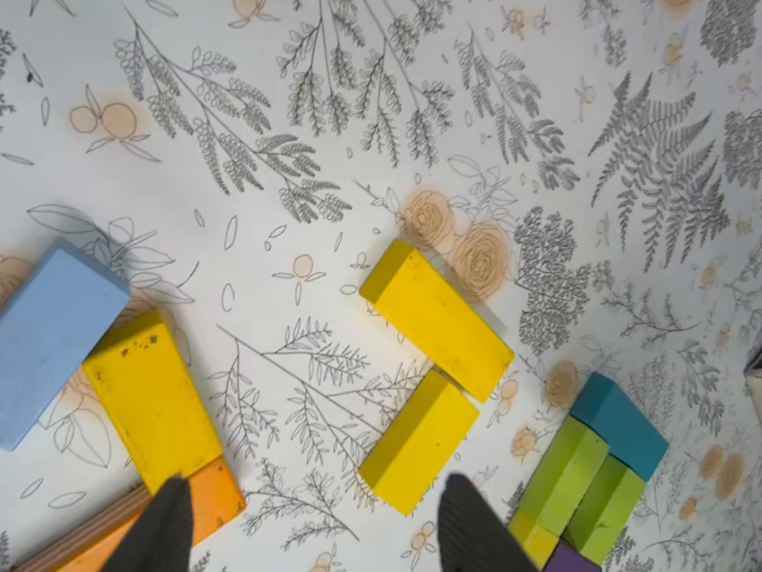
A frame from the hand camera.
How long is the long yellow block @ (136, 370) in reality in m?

0.062

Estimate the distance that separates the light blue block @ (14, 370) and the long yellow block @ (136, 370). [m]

0.037

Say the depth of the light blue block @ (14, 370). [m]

0.157

